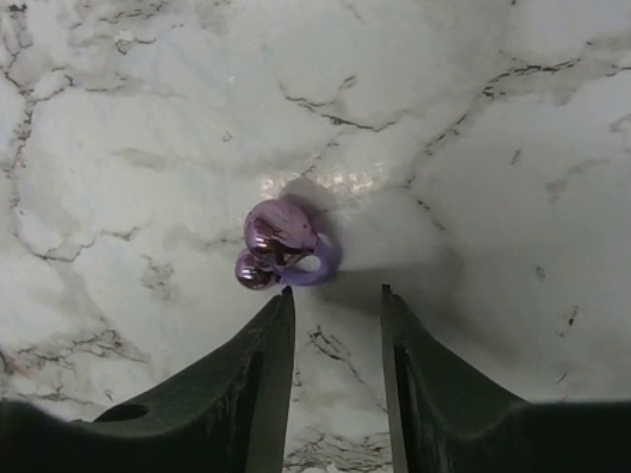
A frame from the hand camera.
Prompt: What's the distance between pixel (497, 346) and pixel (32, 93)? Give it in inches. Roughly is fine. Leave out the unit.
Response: 6

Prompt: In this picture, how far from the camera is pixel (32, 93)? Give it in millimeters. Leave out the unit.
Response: 175

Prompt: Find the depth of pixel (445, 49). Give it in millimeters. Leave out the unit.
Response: 117

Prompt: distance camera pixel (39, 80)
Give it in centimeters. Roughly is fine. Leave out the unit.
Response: 17

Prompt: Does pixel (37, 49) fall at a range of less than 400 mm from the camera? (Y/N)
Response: Y.

